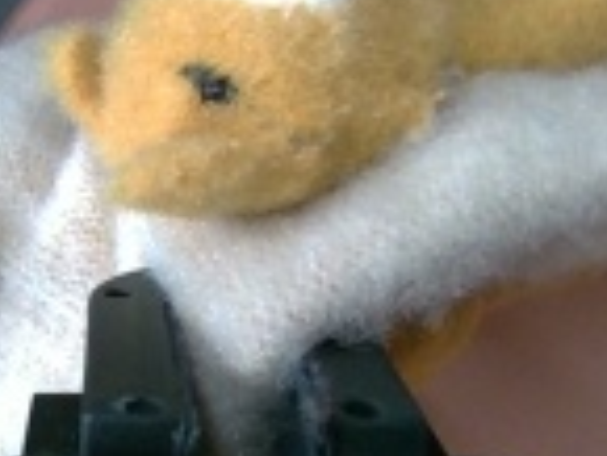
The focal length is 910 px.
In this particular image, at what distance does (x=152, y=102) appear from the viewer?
0.10m

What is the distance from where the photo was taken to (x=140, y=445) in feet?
0.23

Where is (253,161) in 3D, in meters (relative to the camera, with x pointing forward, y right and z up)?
(0.096, -0.006, 0.007)

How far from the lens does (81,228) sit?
106 millimetres

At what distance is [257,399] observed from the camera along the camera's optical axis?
93 millimetres

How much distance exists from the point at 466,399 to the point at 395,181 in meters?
0.11

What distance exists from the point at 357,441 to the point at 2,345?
0.150 ft

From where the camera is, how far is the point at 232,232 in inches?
3.93

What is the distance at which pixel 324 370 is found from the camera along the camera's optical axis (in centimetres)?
8.8

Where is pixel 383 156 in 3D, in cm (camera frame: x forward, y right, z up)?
(10.4, 0.8, 0.8)

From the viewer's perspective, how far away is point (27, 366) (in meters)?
0.10

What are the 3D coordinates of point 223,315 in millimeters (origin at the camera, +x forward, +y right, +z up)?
(93, -8, -9)

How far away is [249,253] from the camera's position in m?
0.10

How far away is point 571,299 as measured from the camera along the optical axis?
0.20m

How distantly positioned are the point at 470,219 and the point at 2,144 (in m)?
0.06
